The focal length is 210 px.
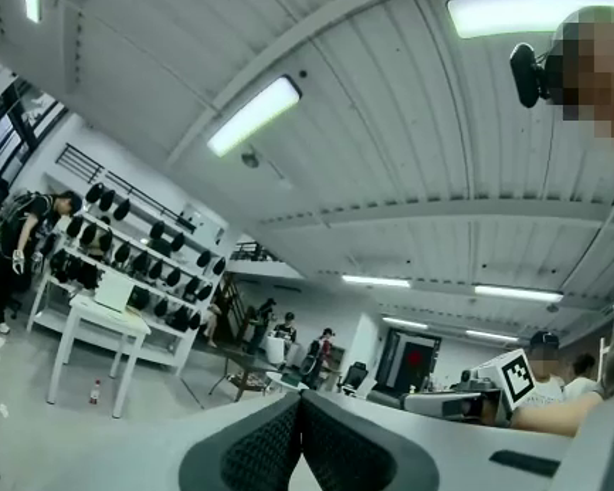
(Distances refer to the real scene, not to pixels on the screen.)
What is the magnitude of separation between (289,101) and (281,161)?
3.770ft

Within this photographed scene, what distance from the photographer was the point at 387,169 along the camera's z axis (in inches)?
82.58

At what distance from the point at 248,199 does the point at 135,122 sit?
2.105 m

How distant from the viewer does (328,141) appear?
208.7 centimetres

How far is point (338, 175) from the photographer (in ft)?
8.062

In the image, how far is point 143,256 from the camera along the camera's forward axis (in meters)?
2.195

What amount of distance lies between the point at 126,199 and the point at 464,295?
5.247 meters

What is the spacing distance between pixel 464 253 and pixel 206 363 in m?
4.584

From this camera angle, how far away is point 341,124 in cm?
187.3

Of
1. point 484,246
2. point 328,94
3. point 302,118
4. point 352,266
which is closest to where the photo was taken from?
point 328,94

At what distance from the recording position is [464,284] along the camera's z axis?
335.1 centimetres

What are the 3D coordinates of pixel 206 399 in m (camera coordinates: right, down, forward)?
(-1.208, 1.803, 1.982)

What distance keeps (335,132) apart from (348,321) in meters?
4.344

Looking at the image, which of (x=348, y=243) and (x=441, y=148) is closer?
(x=441, y=148)

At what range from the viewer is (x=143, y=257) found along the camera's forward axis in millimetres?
2194

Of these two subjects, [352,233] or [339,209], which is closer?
[339,209]

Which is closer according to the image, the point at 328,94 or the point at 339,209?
the point at 328,94

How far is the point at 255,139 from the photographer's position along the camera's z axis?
2358mm

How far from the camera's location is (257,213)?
392.7 cm

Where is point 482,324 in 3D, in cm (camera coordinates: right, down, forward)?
(433.8, 172.2, 421.3)

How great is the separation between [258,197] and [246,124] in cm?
176.8

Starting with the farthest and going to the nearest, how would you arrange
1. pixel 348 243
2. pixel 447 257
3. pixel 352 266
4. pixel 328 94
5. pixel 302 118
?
pixel 352 266 > pixel 348 243 > pixel 447 257 > pixel 302 118 > pixel 328 94

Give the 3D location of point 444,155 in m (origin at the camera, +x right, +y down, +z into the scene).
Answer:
(1.199, -0.829, 1.720)
